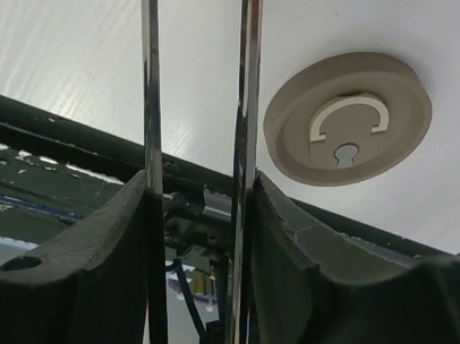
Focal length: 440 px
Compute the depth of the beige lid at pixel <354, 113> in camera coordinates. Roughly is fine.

Estimated at 30 centimetres.

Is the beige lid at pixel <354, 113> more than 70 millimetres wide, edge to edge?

yes

